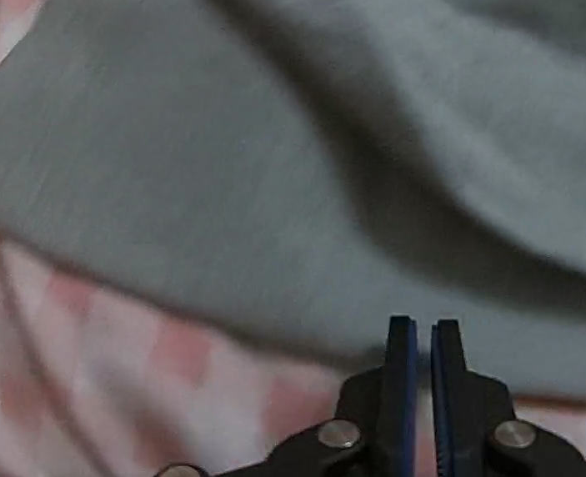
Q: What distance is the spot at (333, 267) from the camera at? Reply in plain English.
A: That's 141 mm.
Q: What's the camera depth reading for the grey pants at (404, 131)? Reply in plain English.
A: The depth is 135 mm.
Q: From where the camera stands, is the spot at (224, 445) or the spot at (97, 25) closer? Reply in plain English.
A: Looks like the spot at (224, 445).
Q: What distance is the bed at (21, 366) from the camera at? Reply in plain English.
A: About 139 mm from the camera.
